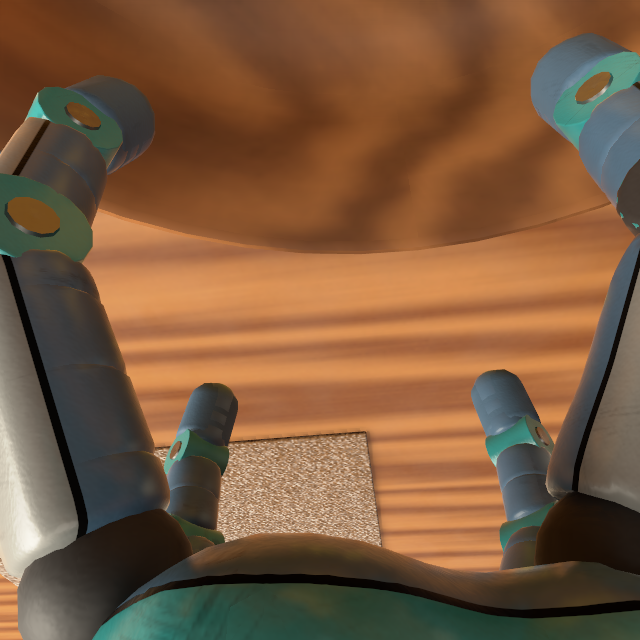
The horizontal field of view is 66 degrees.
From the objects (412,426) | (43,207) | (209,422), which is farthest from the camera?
(412,426)

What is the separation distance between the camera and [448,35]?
168mm

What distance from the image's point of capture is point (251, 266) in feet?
0.88

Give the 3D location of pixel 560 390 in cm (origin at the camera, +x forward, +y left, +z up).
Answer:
(33.2, -16.2, -4.8)

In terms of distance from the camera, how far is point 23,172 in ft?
0.21

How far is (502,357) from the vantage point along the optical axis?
1.023ft

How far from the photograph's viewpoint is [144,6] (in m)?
0.16

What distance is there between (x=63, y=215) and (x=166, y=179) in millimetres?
90

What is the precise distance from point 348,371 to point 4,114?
23.3 cm

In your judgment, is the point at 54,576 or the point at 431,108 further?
the point at 431,108

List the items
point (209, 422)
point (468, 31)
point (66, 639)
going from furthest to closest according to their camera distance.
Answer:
point (468, 31), point (209, 422), point (66, 639)

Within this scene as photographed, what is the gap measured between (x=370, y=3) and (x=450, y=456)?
1.041 ft

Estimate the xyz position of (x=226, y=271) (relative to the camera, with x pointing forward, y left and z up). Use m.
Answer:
(0.271, 0.051, 0.027)

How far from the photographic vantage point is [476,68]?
0.17 m

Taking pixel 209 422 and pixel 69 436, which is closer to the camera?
pixel 69 436

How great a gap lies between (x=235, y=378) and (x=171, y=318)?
62 millimetres

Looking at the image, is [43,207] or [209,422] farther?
[209,422]

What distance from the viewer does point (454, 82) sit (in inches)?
6.62

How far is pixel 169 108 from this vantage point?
15.8cm

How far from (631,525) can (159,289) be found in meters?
0.27

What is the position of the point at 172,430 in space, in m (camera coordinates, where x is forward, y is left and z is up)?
(0.367, 0.110, -0.083)

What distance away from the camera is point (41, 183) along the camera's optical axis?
64 millimetres

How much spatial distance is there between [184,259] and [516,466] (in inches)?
7.85
